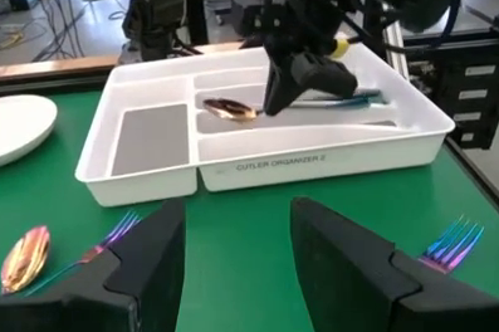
Question: In the robot's wrist image, does the tool tip move up or down to aim at the spoon seen at (25, 258)?
Answer: down

Question: How far should I advance the hand so its fingertips are level with the spoon seen at (25, 258) in meters?
Answer: 0.217

Question: How far do the fingertips need to slide left or right to match up with the spoon seen at (25, 258) in meters? Positive means right.
Answer: -0.176

